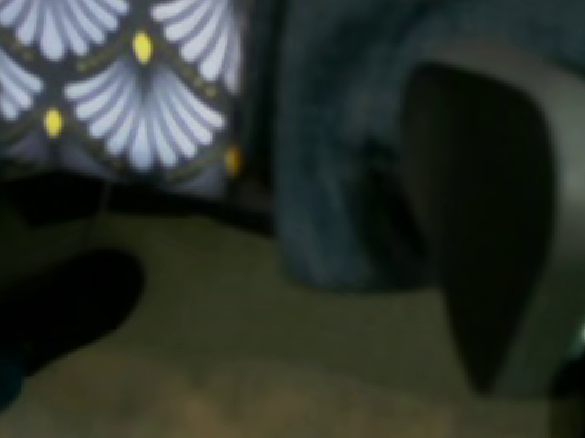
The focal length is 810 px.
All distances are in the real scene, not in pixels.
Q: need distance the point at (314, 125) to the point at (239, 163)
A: 0.9 inches
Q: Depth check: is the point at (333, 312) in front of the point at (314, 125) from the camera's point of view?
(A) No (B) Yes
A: A
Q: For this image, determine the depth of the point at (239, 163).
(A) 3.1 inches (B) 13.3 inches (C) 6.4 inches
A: C
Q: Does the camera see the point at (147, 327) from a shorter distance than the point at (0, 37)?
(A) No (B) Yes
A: A
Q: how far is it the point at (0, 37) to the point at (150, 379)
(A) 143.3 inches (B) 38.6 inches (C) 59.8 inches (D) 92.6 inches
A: B
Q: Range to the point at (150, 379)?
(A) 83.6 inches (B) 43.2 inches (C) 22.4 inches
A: B
